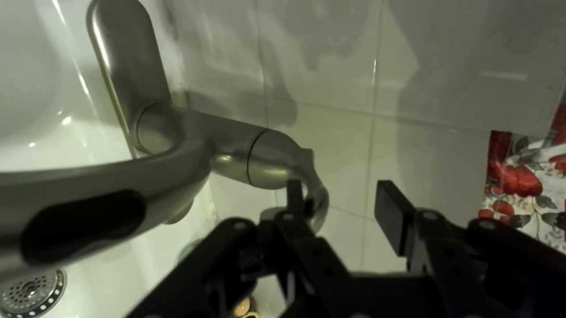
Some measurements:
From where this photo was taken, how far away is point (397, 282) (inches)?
~3.6 inches.
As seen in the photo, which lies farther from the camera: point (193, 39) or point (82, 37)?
Point (193, 39).
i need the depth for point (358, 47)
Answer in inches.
~9.9 inches.
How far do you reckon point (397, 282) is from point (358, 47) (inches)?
~8.0 inches.
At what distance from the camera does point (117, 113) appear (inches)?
~12.5 inches.
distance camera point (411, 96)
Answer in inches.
~9.7 inches.
